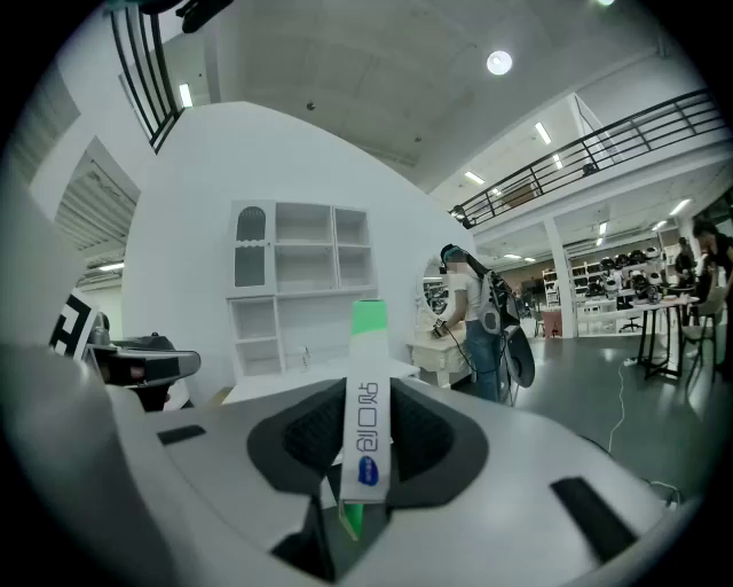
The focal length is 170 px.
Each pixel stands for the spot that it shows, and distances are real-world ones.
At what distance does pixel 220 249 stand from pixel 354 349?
1.436 meters

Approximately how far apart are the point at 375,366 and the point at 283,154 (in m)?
1.983

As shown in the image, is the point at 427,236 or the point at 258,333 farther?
the point at 427,236

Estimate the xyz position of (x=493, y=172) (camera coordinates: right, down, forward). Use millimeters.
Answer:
(3671, -3568, 3840)

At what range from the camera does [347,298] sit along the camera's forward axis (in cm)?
144.3

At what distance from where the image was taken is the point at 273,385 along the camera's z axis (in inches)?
32.44

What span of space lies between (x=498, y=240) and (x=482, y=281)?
4027 millimetres

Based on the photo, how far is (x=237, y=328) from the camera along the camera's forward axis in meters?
0.937

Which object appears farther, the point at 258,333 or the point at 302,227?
the point at 302,227

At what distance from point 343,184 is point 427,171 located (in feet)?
15.729

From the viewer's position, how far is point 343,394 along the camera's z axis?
9.2cm

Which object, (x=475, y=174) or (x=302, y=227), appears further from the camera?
(x=475, y=174)

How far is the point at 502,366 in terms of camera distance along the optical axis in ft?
3.822

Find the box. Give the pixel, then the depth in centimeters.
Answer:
[369,345], 10.5 centimeters

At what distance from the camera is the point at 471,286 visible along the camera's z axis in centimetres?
112.5

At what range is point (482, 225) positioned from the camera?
13.030 feet

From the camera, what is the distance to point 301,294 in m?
1.074

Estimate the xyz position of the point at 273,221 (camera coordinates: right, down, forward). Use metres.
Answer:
(-0.634, -0.471, 1.012)
